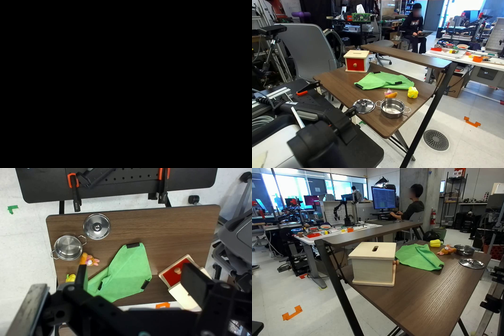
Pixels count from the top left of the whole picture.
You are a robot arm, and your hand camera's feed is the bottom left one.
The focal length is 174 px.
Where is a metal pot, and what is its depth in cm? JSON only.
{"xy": [68, 247], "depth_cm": 67.8}
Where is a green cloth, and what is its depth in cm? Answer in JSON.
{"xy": [127, 269], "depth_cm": 75.2}
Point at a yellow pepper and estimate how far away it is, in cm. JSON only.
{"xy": [70, 278], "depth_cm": 72.6}
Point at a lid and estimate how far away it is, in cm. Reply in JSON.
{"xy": [97, 226], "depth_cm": 65.4}
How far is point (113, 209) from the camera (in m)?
1.32
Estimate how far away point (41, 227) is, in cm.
133.5
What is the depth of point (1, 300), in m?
1.62
